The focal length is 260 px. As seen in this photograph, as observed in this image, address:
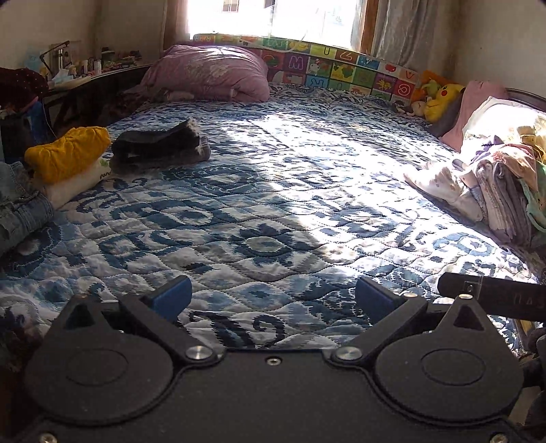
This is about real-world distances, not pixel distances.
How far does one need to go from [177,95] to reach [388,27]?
150.3 centimetres

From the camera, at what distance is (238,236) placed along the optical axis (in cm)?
38.8

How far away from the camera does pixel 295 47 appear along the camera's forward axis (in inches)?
57.76

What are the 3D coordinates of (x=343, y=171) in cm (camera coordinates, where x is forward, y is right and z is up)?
(63.5, 17.9, 12.4)

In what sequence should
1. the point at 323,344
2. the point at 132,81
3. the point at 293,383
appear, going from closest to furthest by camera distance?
the point at 293,383 → the point at 323,344 → the point at 132,81

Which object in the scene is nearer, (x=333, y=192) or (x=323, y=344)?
(x=323, y=344)

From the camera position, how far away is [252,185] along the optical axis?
522mm

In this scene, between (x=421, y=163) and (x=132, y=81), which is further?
(x=132, y=81)

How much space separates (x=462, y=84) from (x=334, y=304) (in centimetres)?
200.7

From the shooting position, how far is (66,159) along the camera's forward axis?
352 millimetres

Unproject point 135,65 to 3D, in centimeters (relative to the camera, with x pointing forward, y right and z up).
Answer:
(135.7, -98.1, 109.3)

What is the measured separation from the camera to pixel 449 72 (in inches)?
56.04

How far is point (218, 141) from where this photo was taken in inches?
28.46

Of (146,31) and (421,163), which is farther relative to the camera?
(146,31)

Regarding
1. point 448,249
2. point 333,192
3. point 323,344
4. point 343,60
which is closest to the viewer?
point 323,344

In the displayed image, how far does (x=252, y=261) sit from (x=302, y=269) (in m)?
0.07

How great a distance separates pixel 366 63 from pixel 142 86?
1485 millimetres

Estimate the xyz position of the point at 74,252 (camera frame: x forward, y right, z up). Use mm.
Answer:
(300, -307, -51)

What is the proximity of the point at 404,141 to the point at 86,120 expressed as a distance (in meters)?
1.94

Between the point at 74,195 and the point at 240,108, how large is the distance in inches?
35.47

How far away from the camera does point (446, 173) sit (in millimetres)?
557

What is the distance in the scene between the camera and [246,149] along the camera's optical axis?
0.69 meters

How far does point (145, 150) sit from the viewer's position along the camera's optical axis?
51.3 centimetres
